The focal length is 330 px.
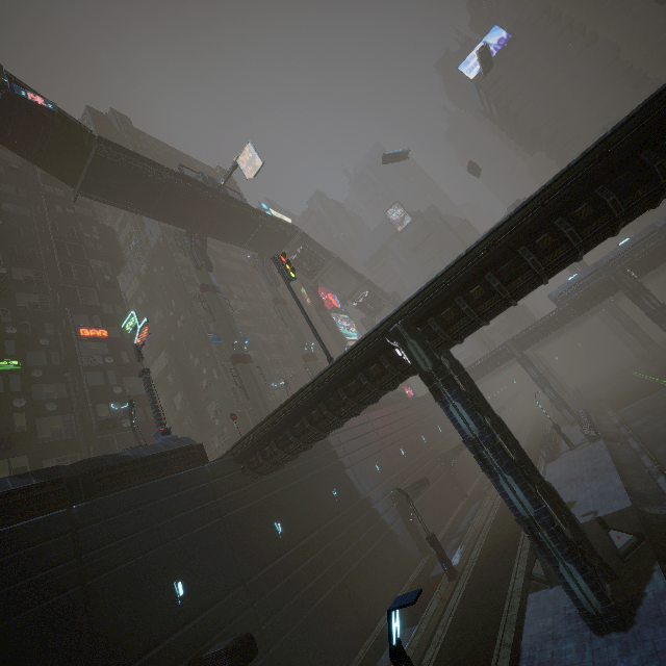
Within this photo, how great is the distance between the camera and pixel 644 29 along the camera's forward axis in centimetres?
7056

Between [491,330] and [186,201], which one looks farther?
[491,330]

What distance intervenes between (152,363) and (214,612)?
33.3 m

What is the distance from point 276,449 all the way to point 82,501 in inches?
331

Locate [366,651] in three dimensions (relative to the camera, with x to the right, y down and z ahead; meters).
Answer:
(1.75, 16.52, 17.25)

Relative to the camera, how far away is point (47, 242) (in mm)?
32000

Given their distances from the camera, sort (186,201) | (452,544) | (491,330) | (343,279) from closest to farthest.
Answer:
1. (452,544)
2. (186,201)
3. (343,279)
4. (491,330)

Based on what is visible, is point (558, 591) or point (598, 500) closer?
point (558, 591)

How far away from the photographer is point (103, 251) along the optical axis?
37.8 m

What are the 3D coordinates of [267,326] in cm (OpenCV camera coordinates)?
(-999, -104, 5112)

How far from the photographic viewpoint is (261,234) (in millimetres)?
43156

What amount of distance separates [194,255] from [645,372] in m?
63.1

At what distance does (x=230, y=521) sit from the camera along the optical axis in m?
17.2

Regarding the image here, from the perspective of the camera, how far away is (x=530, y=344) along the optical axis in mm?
42125

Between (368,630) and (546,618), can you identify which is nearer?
(546,618)

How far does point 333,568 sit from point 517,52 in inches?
3644

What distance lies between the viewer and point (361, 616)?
19.2 meters

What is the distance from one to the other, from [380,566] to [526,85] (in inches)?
3364

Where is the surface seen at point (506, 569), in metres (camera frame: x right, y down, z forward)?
(8.95, 12.23, 17.20)

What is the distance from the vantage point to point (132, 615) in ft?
41.5

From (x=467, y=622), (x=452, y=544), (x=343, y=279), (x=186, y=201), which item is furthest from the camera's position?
(x=343, y=279)

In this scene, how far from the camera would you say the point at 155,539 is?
14477 mm

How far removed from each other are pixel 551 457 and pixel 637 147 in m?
29.0
